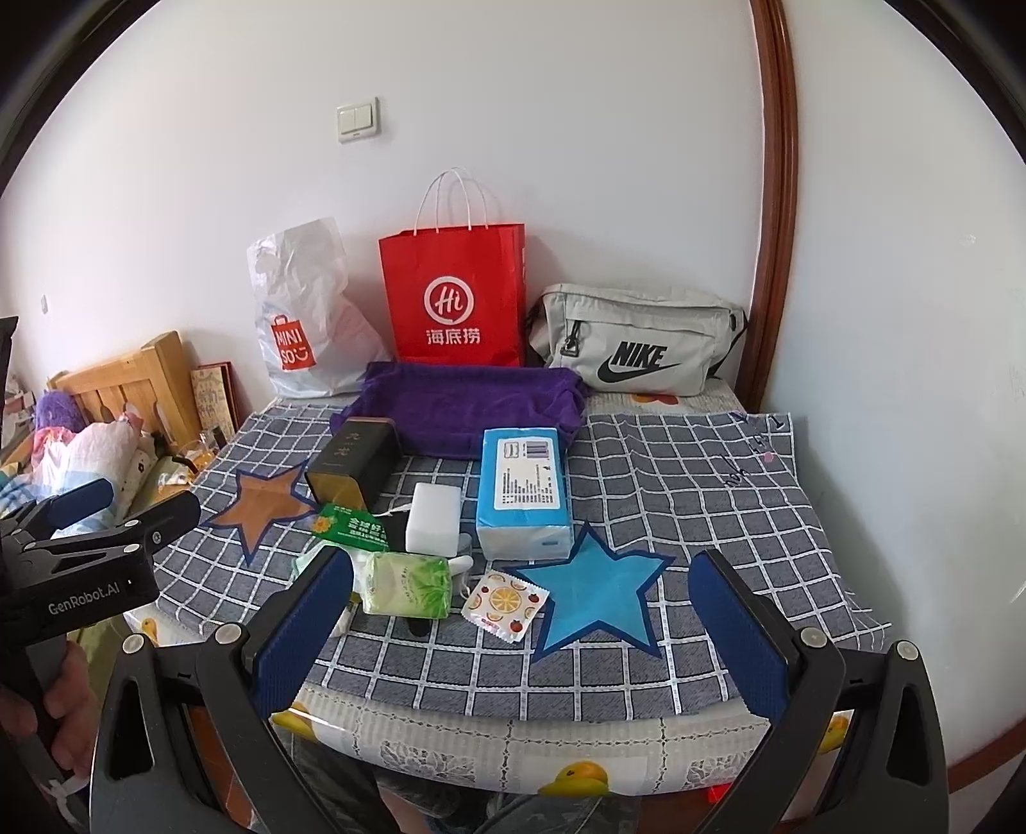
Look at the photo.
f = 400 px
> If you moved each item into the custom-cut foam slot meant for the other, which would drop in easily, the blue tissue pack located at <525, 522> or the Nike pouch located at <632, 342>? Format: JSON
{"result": "the blue tissue pack"}
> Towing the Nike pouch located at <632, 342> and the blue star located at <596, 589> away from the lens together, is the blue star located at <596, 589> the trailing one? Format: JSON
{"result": "yes"}
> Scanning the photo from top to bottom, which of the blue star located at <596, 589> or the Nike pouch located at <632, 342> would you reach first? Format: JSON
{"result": "the Nike pouch"}
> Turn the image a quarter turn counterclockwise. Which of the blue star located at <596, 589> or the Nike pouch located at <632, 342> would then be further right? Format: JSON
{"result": "the blue star"}
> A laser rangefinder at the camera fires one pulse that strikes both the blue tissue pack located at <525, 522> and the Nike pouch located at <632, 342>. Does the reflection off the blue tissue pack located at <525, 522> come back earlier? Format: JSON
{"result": "yes"}
